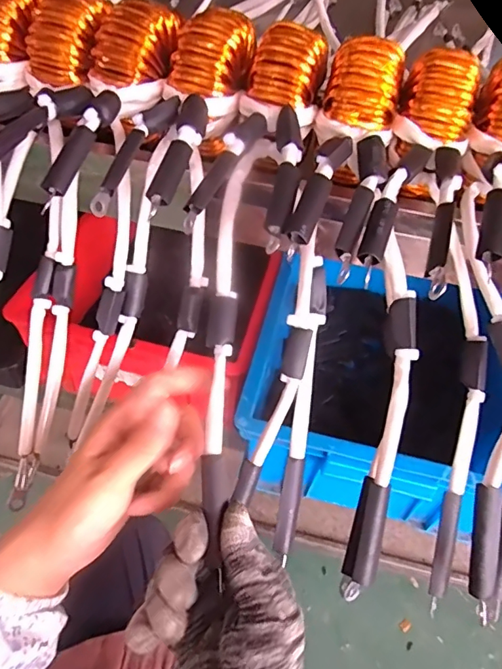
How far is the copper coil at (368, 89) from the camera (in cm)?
32.7
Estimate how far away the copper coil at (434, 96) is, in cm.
33.0
